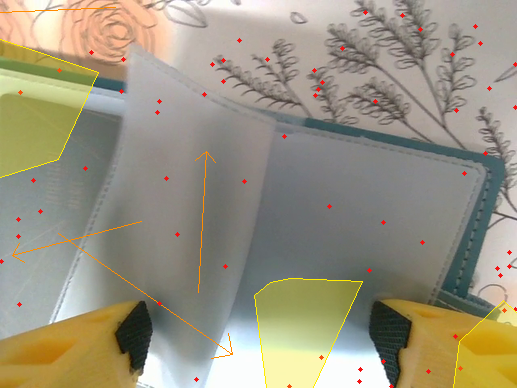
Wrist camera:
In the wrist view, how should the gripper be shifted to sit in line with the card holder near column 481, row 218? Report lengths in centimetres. 6.4 centimetres to the right and 2.6 centimetres up
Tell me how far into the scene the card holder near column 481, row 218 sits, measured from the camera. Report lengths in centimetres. 9.1 centimetres
